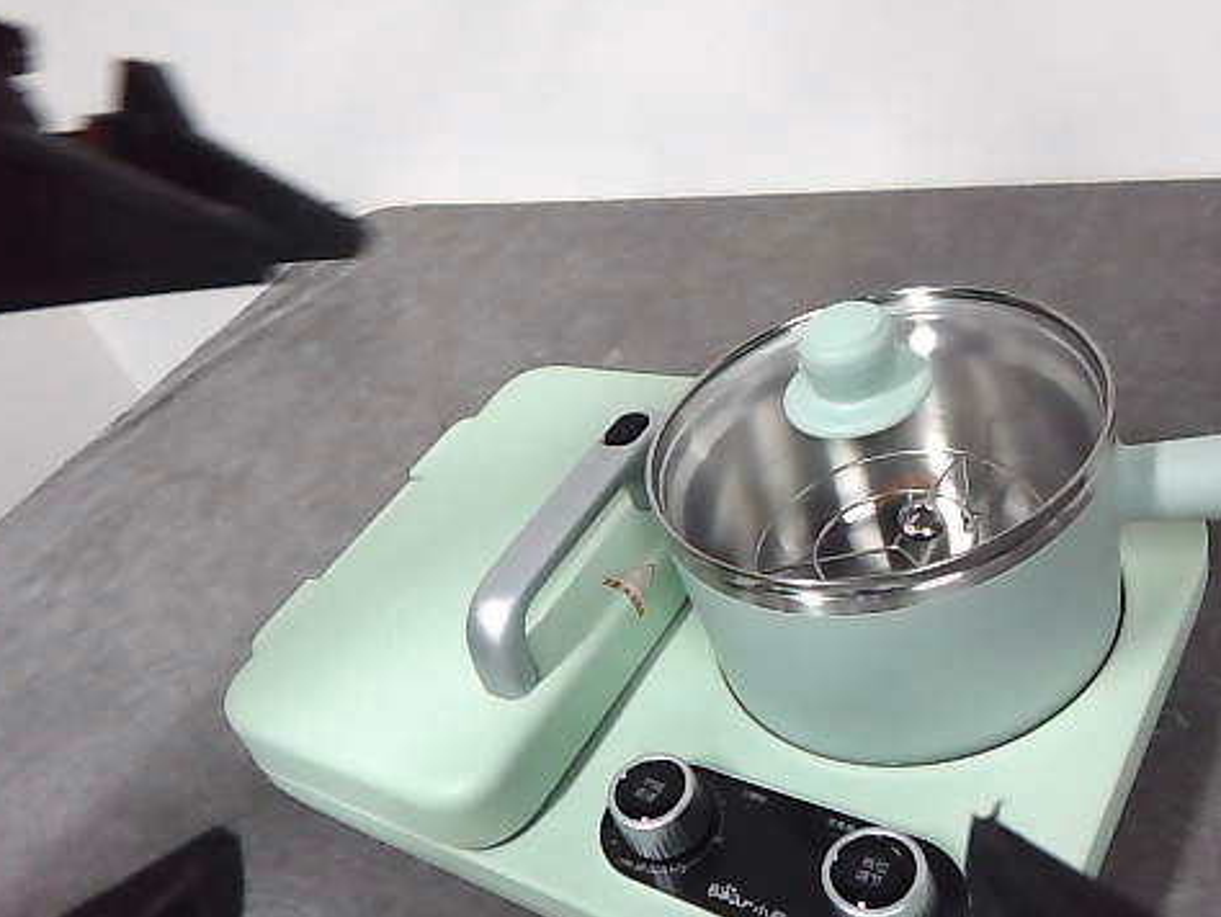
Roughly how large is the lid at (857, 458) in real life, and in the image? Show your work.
True size ≈ 15.0 cm
Opposite edges: (663, 519), (1108, 380)
Size in pixels = √((1108 - 663)² + (519 - 380)²) = 466 px
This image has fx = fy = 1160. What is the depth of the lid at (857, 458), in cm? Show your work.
Depth = focal length × true size / size in pixels = 1160 × 15.0 / 466 = 37.3 cm
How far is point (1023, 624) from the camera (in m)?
0.364
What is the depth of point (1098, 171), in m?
0.720
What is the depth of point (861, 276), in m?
0.739
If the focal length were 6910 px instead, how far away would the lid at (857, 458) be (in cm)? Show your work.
Depth = focal length × true size / size in pixels = 6910 × 15.0 / 466 = 222.4 cm
